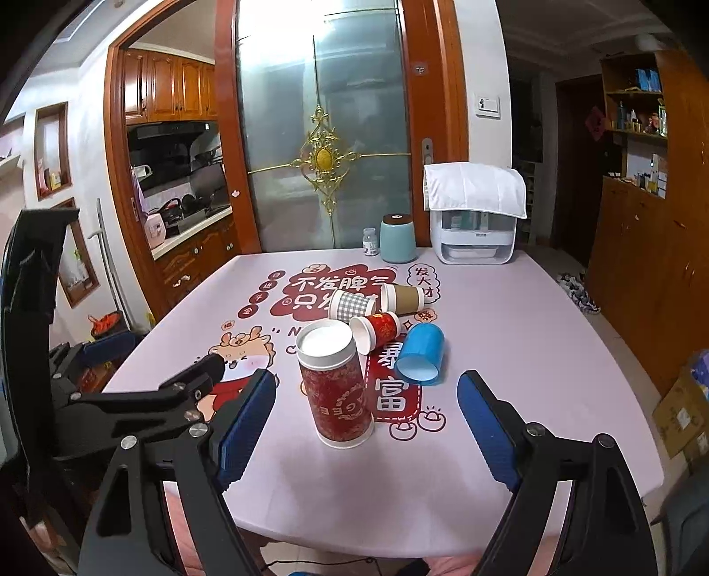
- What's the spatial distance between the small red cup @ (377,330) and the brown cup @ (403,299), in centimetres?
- 12.2 cm
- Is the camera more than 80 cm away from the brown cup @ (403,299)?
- nope
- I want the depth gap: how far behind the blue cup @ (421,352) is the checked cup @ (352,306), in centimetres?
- 14.3 cm
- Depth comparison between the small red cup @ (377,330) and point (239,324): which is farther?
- point (239,324)
